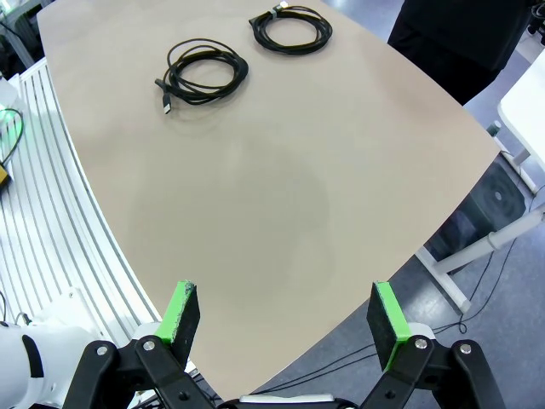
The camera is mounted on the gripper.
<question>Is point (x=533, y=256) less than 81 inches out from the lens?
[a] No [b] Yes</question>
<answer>b</answer>
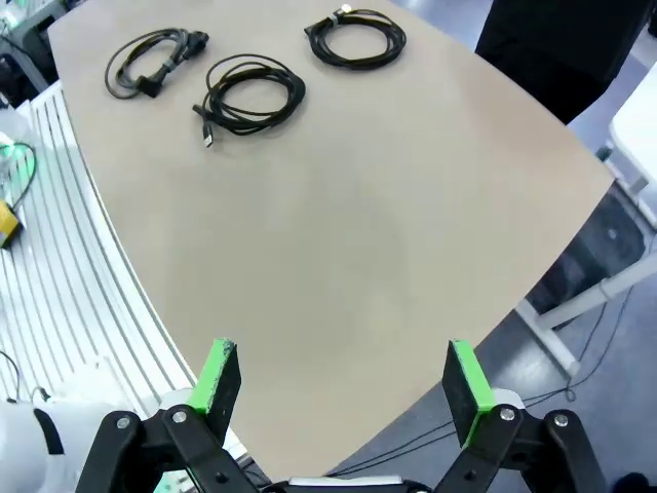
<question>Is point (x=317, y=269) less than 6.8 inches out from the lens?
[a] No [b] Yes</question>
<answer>a</answer>
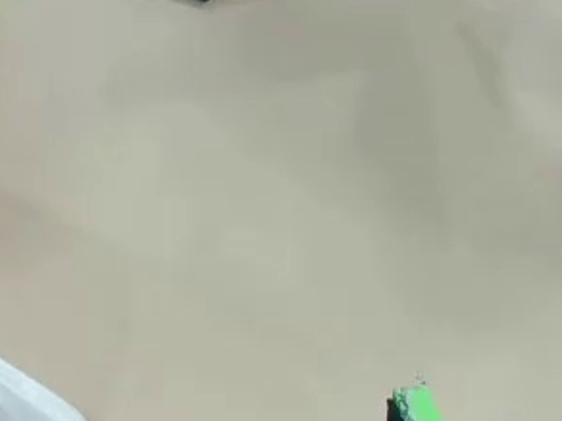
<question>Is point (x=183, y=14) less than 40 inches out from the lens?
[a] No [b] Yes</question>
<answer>b</answer>
